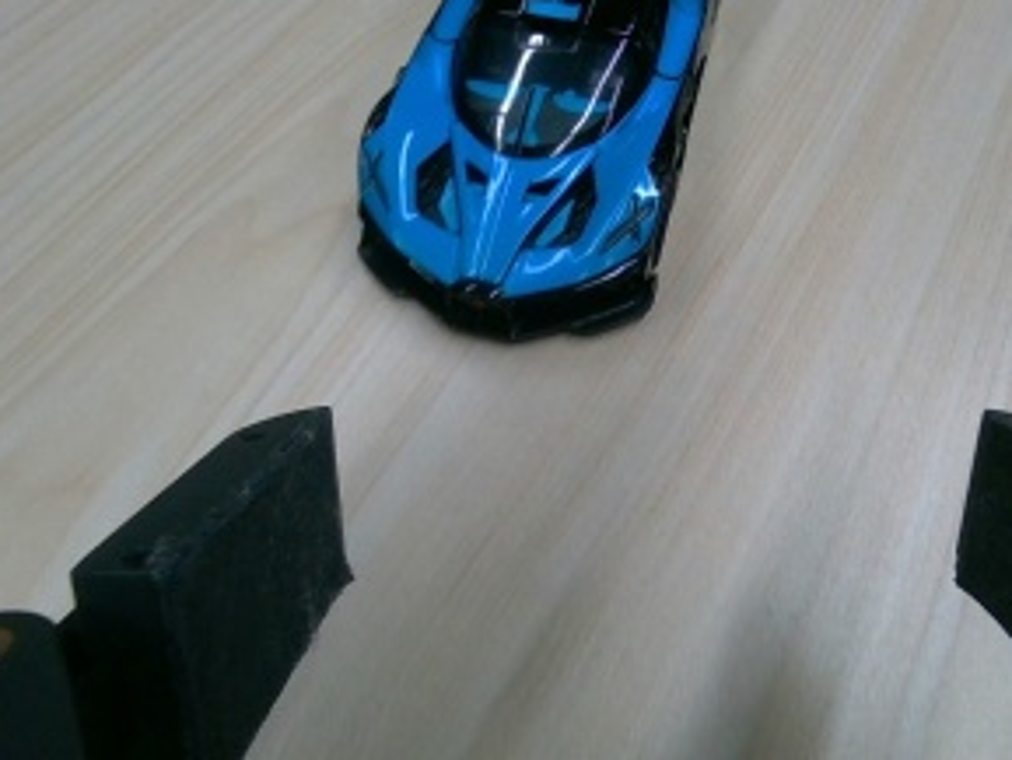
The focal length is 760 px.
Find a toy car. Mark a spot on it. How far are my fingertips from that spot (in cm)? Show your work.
Where the fingertips would meet: at (653, 439), depth ≈ 11.2 cm
Toy car: at (527, 134), depth ≈ 15.9 cm
Ahead = object depth - fingertip depth = 15.9 - 11.2 = 4.7 cm
Right of the fingertips ≈ -2.2 cm
Down from the fingertips ≈ -6.1 cm
Straight-line distance = √(ahead² + right² + down²) = √(4.7² + (-2.2)² + (-6.1)²) = 8.0 cm
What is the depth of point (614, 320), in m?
0.163
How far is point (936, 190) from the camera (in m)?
0.183
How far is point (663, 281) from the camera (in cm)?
17.1
